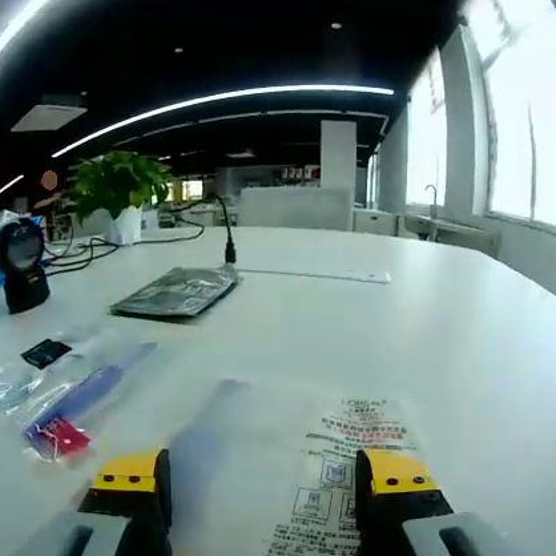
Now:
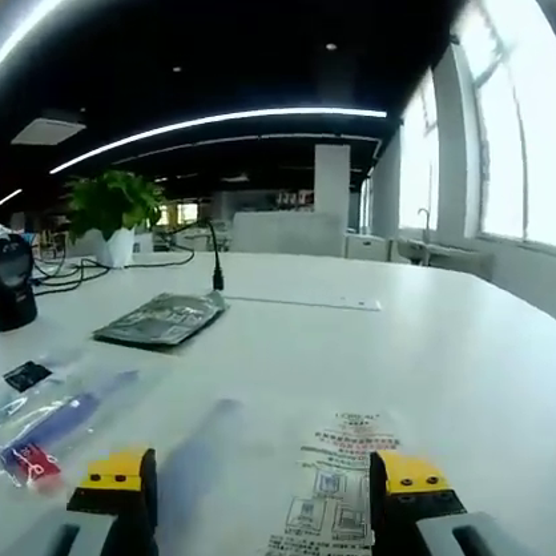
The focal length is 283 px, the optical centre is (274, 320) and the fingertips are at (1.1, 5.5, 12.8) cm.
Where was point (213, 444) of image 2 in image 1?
[221, 428]
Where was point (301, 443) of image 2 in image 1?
[307, 430]
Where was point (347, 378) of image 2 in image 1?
[357, 352]
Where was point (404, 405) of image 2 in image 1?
[410, 388]
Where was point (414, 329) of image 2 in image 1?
[420, 305]
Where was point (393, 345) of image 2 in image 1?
[398, 322]
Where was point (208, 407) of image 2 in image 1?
[220, 386]
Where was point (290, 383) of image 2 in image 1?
[304, 356]
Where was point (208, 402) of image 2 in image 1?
[220, 380]
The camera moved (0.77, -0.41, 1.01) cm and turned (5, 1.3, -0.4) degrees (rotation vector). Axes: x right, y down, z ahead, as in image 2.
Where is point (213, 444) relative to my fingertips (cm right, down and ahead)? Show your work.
In image 1: (221, 428)
Lens distortion: too large to triangulate
Depth by eye ≈ 14.3 cm
Right of the camera ≈ -3.4 cm
Down from the camera ≈ 6.9 cm
From the fingertips = (right, down, depth) − fingertips = (-3.4, 6.9, 14.3) − (1.1, 5.5, 12.8) = (-4.5, 1.4, 1.5) cm
Between the fingers? no
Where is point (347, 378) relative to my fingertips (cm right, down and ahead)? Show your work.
In image 1: (357, 352)
Lens distortion: small
Corrected for the turn = (357, 352) rotated by (-5, -1.3, 0.4) degrees = (351, 378)
Shift in x = 351 − 347 = 4 px, too small to triangulate
Depth by eye ≈ 21.3 cm
Right of the camera ≈ 5.7 cm
Down from the camera ≈ 4.5 cm
From the fingertips = (right, down, depth) − fingertips = (5.7, 4.5, 21.3) − (1.1, 5.5, 12.8) = (4.6, -1.0, 8.5) cm
Between the fingers? no
